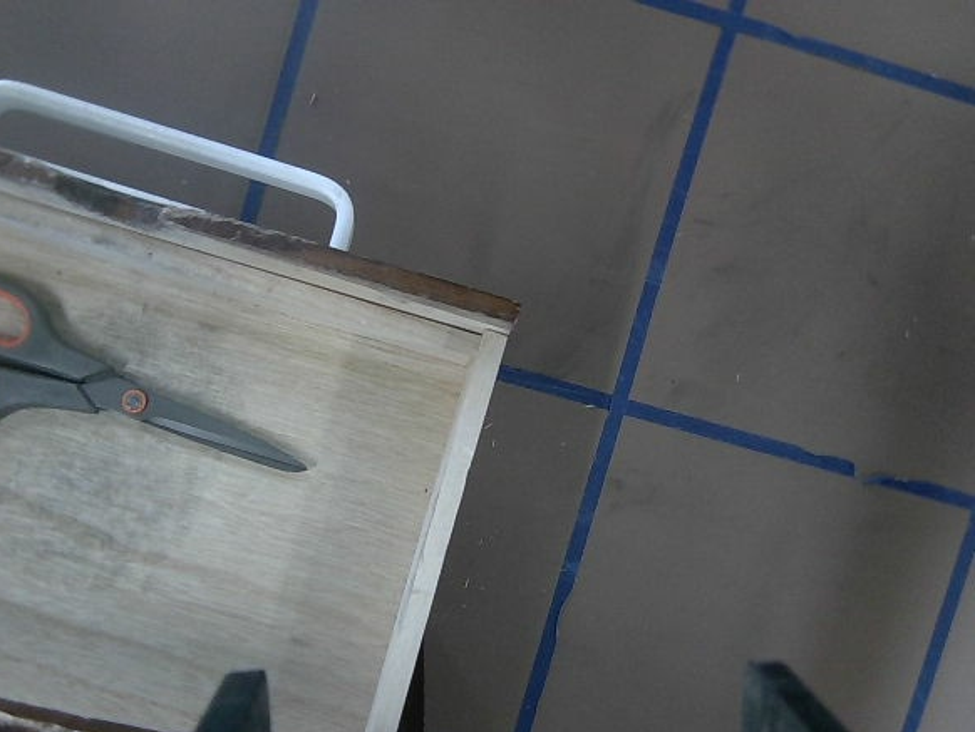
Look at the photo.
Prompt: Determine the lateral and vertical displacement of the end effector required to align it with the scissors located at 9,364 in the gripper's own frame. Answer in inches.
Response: 8.1in left, 2.2in up.

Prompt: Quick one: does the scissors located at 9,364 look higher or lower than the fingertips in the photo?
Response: Higher.

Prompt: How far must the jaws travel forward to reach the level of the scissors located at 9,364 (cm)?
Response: 18.9cm.

